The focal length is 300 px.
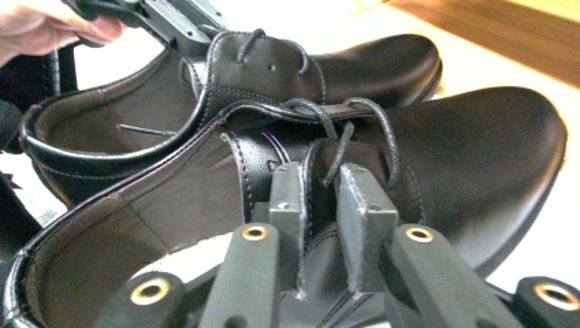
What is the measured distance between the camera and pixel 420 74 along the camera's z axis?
0.701ft

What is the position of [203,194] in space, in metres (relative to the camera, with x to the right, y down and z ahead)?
(-0.041, 0.015, 0.141)

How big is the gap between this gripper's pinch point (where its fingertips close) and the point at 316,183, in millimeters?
18

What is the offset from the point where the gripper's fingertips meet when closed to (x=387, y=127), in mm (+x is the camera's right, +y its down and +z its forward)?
(30, -21, 4)

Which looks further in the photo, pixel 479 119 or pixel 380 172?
pixel 479 119

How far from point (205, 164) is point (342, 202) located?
0.246 ft

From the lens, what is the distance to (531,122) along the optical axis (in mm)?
168

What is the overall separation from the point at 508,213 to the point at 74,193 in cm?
21.4

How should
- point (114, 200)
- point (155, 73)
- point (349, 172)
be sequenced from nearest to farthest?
point (349, 172)
point (114, 200)
point (155, 73)

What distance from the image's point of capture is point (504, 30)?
295 mm

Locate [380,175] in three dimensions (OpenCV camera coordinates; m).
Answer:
(0.033, 0.004, 0.108)

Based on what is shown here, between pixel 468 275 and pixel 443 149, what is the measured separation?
10.4 centimetres

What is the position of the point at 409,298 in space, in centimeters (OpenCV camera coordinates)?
(2.3, 2.6, 5.7)

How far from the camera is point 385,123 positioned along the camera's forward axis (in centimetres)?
11.9

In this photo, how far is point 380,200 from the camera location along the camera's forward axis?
7.6cm

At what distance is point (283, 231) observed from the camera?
0.242 ft

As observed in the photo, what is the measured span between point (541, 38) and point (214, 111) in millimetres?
317

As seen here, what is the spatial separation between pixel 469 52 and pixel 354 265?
289 millimetres

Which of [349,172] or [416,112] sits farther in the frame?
[416,112]

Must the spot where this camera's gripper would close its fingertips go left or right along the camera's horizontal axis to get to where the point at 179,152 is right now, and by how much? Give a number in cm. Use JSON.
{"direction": "left", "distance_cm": 5.8}

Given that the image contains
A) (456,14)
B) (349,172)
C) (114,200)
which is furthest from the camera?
(456,14)

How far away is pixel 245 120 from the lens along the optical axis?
138mm

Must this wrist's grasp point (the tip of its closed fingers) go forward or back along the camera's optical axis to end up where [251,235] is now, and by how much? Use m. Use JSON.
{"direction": "back", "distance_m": 0.044}

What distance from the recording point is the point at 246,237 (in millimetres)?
67

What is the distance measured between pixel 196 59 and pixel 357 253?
5.54 inches

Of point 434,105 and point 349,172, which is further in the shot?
point 434,105

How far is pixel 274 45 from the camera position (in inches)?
6.21
